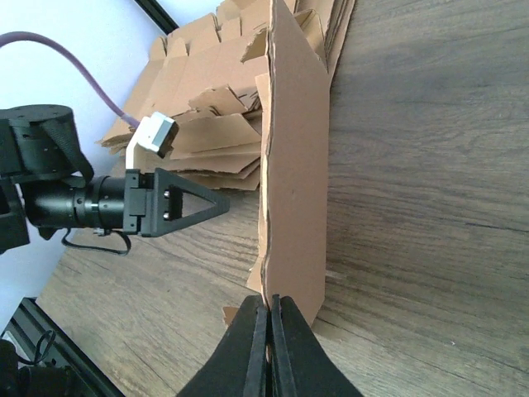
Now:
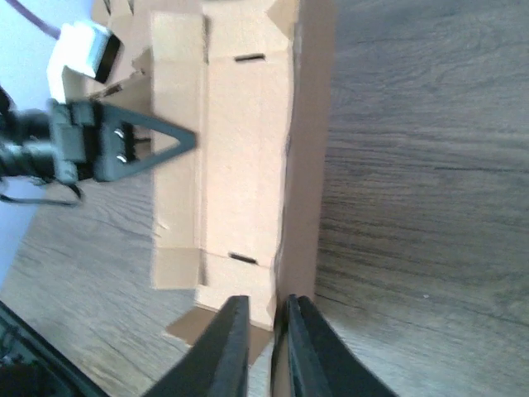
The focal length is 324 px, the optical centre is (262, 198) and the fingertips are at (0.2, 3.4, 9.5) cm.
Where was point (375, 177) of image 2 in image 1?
[408, 226]
